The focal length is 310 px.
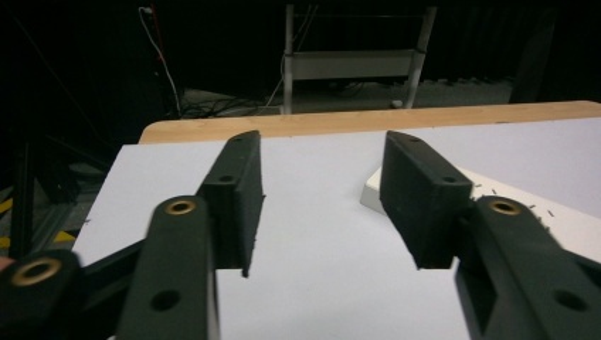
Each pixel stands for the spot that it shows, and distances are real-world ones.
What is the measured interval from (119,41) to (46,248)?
789mm

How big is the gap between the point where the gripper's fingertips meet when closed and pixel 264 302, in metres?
0.140

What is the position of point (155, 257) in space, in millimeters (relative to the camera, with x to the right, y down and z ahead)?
(-28, 17, 59)

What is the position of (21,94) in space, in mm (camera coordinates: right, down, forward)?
(-917, -251, 1005)

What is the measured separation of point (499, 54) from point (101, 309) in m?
2.791

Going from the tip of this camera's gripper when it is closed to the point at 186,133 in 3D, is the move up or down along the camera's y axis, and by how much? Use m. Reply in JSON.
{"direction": "up", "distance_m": 0.053}

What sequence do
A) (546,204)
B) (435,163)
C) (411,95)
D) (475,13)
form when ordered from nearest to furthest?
(435,163) < (546,204) < (411,95) < (475,13)

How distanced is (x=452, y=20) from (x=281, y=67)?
48.01 inches

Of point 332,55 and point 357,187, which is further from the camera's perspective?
point 332,55

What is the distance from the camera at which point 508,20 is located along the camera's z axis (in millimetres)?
2103

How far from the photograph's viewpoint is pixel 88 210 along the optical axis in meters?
1.208

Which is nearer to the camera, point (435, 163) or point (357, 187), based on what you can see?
point (435, 163)

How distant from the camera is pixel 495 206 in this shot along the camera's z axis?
0.074m

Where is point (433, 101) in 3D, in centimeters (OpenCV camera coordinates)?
(92.6, -48.3, 214.6)

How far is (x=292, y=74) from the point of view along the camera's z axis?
1.744m

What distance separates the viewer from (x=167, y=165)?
0.342m

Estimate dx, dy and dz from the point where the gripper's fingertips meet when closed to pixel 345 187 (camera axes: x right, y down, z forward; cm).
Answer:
(3.6, 1.6, 20.9)

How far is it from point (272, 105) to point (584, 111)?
1.642m

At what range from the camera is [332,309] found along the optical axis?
21.1cm

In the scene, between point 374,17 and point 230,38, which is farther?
point 374,17

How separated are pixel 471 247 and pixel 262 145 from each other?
1.070 feet

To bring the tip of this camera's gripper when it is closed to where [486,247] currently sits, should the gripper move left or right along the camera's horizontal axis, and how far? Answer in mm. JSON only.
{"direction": "right", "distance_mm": 30}

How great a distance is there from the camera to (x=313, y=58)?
1714 millimetres

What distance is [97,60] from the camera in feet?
3.701

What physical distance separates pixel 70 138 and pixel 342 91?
1.678 metres

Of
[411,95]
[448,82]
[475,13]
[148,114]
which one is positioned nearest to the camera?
[148,114]

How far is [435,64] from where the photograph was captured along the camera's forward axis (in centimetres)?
225.2
